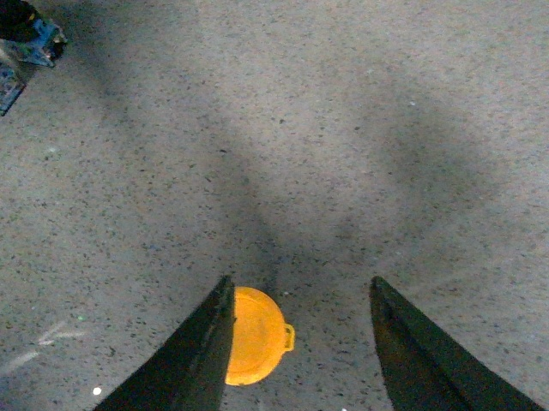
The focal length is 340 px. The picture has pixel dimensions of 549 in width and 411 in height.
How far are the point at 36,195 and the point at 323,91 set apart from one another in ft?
0.705

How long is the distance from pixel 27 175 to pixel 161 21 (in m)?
0.168

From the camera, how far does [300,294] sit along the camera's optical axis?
7.82 inches

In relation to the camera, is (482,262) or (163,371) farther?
(482,262)

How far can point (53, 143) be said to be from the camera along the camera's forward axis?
0.249 metres

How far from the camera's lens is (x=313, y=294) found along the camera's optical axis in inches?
7.78

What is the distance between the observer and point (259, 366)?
126mm

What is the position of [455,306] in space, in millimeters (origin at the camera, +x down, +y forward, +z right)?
(56, 194, 104)

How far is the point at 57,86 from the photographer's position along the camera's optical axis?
0.885ft

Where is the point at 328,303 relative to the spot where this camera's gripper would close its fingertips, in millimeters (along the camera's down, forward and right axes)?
(31, 95, 23)

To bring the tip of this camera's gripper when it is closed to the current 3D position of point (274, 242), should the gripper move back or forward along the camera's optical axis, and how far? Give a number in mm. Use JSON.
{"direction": "forward", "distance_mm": 111}

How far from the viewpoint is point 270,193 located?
225mm

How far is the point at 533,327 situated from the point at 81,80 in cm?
35.5

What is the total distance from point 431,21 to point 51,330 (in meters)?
0.348

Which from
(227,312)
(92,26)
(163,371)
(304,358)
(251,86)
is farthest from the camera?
(92,26)

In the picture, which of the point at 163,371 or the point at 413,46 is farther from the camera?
the point at 413,46

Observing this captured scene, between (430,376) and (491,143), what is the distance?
0.218 metres

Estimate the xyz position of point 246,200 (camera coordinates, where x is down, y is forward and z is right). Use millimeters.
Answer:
(-6, 225, -18)

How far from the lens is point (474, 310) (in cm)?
19.4

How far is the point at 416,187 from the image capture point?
0.724 ft

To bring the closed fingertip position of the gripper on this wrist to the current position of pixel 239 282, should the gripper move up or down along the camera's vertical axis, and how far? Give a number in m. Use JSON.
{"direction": "down", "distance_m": 0.021}

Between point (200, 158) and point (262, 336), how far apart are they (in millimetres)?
145

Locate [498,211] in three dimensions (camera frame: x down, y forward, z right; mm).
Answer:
(1, 215, 142)

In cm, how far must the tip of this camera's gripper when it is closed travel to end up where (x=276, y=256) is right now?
10.8

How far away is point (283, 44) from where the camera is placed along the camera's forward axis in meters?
0.275

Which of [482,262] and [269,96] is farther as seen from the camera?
[269,96]

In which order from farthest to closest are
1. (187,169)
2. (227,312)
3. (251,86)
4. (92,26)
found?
(92,26), (251,86), (187,169), (227,312)
